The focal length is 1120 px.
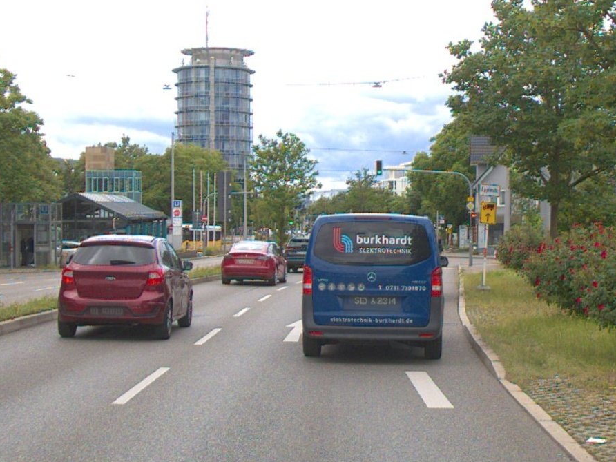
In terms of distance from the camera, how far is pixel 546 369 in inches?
515

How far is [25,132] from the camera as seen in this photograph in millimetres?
67047

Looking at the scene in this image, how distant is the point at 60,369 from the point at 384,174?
58140mm

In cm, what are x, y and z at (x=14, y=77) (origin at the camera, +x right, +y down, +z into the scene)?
(-1538, -766, 5911)

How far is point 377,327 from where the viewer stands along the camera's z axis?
1389cm

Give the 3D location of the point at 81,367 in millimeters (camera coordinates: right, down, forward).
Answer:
(-2682, 1548, 13318)

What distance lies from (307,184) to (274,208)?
2.61 meters

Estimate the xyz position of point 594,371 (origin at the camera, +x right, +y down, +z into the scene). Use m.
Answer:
(3.22, 1.50, 12.42)

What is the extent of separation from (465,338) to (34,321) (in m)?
7.13

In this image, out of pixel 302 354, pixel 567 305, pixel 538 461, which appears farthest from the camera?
pixel 567 305

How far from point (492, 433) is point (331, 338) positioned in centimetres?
499

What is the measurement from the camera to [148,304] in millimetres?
16076

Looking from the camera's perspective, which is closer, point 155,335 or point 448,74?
point 155,335

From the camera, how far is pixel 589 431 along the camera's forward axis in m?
8.91

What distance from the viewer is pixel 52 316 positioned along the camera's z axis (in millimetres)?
19906

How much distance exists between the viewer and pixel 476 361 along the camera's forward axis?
14920 mm

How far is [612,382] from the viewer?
11.7m

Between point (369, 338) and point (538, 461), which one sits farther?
point (369, 338)

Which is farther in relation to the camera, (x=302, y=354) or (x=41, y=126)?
(x=41, y=126)

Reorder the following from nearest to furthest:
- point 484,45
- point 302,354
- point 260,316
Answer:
point 302,354 → point 260,316 → point 484,45

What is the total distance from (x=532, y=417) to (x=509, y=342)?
6092 millimetres

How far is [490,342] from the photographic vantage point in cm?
1580

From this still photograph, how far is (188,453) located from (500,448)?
2.35m
